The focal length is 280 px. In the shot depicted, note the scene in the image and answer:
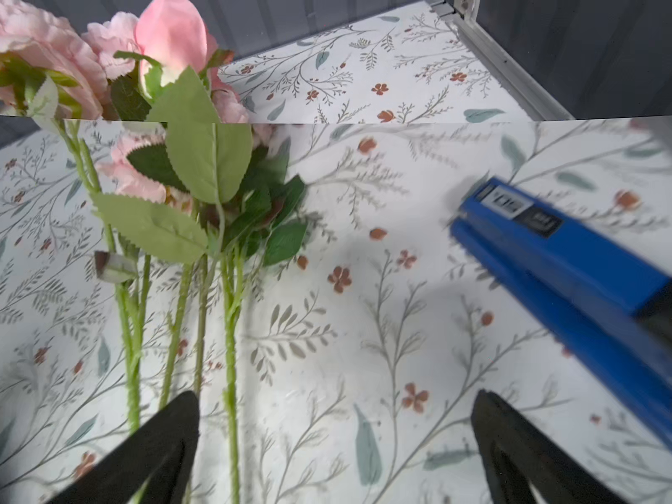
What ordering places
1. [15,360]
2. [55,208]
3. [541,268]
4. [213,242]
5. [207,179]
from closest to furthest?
1. [541,268]
2. [207,179]
3. [213,242]
4. [15,360]
5. [55,208]

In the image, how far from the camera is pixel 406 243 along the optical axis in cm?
19.7

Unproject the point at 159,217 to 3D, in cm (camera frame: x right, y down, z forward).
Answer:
(-10.4, -1.9, 16.9)

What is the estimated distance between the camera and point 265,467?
5.99 inches

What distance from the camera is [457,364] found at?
15.7 cm

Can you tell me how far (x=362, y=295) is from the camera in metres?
0.186

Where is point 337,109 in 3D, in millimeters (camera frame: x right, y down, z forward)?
(2, -132, 279)

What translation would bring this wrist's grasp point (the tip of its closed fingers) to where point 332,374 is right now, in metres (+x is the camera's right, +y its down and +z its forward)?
(-0.005, 0.018, 0.071)

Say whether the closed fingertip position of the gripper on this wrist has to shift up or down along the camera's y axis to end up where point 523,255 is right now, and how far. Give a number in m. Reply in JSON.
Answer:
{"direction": "up", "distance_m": 0.047}

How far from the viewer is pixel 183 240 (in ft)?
0.578

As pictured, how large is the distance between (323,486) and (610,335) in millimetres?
156

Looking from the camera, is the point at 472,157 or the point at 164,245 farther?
the point at 472,157

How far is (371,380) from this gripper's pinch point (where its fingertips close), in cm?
7.1

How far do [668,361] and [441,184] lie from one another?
0.481 ft

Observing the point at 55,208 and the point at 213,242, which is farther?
the point at 55,208

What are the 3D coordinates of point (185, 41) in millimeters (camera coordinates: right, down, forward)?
(-96, -126, 181)

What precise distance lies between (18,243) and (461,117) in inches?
16.75

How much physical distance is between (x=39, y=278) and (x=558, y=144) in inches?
17.29

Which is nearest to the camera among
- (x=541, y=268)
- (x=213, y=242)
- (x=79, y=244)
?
(x=541, y=268)

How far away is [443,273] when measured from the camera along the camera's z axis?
18.2 cm

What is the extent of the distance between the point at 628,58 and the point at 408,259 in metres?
0.228

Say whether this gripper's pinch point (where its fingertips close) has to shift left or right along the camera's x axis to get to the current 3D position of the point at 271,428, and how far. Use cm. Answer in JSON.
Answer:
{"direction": "left", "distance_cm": 3.8}

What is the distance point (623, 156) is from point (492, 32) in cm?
23.8

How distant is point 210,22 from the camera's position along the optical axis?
0.366m

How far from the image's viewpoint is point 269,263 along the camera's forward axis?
210mm

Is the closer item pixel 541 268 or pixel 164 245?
pixel 541 268

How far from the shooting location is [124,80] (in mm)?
194
